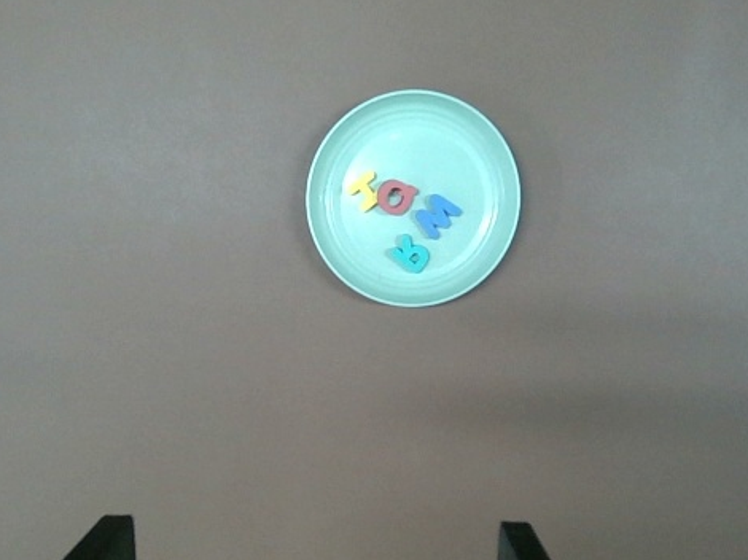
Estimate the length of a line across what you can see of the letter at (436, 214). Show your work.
True size ≈ 3.8 cm
Opposite edges: (421, 231), (448, 201)
Size in the image = √((448 - 421)² + (231 - 201)²) = 40 px
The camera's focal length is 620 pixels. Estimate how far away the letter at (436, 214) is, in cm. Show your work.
Distance from the camera = focal length × true size / size in the image = 620 × 3.8 / 40 = 58.9 cm
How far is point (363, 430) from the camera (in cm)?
63.8
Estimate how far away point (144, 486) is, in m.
0.658
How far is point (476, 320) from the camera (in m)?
0.616
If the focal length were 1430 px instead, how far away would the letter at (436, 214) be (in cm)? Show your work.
Distance from the camera = focal length × true size / size in the image = 1430 × 3.8 / 40 = 135.8 cm
